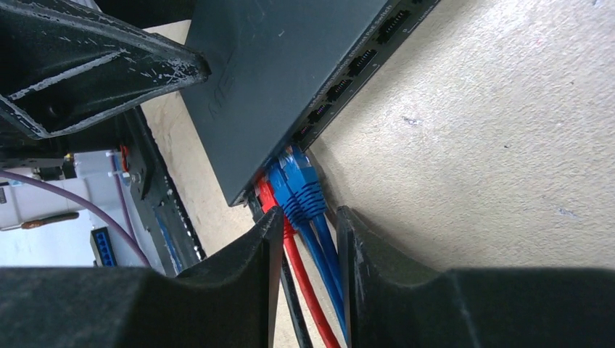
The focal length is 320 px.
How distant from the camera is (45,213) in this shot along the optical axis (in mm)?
665

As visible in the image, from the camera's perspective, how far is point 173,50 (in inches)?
5.43

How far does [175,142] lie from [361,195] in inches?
8.84

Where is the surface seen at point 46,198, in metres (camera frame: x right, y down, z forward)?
(-0.576, 0.043, 0.670)

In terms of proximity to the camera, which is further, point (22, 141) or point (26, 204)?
point (26, 204)

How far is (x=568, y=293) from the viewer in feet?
0.104

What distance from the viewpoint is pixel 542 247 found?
0.312ft

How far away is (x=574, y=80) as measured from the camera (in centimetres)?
8.3

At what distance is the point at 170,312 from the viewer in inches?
1.38

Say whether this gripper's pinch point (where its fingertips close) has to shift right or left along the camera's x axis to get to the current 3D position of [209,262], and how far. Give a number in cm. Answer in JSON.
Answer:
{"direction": "left", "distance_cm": 2.5}

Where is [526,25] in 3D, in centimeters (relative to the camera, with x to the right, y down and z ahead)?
(6.0, -4.3, 8.8)

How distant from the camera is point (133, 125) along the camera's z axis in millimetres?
364

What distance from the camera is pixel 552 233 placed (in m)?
0.092

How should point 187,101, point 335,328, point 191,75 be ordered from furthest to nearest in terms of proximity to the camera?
1. point 187,101
2. point 335,328
3. point 191,75

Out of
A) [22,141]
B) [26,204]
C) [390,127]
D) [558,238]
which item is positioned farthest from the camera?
[26,204]

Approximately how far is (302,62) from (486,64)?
64 millimetres

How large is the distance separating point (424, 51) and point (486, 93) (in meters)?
0.027

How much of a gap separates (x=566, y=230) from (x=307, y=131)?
0.331 ft

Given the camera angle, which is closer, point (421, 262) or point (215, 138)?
point (421, 262)

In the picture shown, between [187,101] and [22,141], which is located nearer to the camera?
[187,101]

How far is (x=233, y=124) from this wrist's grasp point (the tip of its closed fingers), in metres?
0.070

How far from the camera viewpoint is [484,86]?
9.9cm

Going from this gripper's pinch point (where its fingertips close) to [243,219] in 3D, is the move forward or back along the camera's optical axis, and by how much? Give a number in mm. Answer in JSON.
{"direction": "forward", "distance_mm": 81}

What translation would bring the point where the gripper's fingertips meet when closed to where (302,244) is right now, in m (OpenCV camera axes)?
(-0.004, 0.011, 0.029)

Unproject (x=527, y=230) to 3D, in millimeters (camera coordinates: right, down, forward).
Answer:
(67, 16, 97)

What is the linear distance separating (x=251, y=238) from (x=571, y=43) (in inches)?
4.14

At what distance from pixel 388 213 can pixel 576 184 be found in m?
0.065
